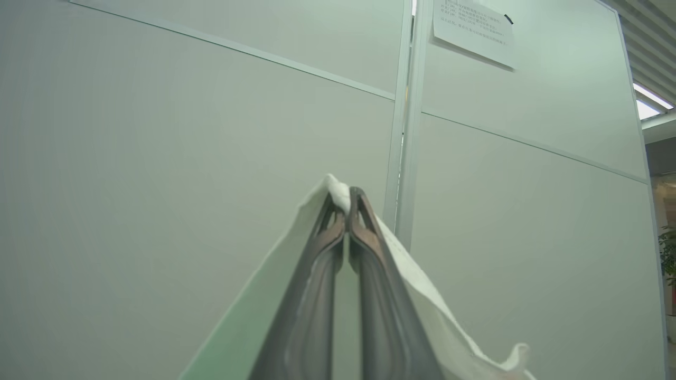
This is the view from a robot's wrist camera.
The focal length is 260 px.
**What's the camera-distance offset of the point at x=560, y=18 beyond the point at x=298, y=36?**
23 cm

**Report the depth value at the point at x=168, y=16.**
41 cm

**For the point at x=331, y=145 and the point at x=561, y=80, which is farther from the camera?**
The point at x=561, y=80

**I'd like the distance from the camera to the point at x=497, y=211.**
52 cm

